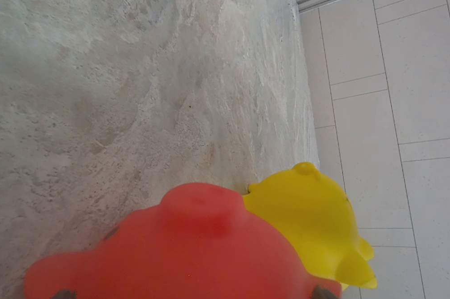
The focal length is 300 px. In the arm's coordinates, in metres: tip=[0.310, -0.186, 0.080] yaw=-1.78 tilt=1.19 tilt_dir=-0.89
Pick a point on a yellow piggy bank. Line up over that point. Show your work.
Yellow piggy bank: at (312, 219)
Going straight down, the gripper lands at: (193, 298)
Gap right in the picture ≈ 0.195 m
Gap up in the picture ≈ 0.032 m
Picture right, in the arm's axes = (cos(yaw), sin(yaw)) = (cos(-1.78), sin(-1.78)) = (-0.208, -0.978)
Picture up, in the arm's axes = (-sin(yaw), cos(yaw)) = (0.978, -0.208)
Move = gap right · picture right + gap up · picture up = 0.195 · (-0.208, -0.978) + 0.032 · (0.978, -0.208) = (-0.009, -0.197) m
New position = tip + move = (0.310, -0.186) + (-0.009, -0.197) = (0.301, -0.383) m
Distance to move = √((-0.009)² + (-0.197)²) = 0.197 m
Lined up before moving (within 0.02 m)? 0.197 ≥ 0.02, so no
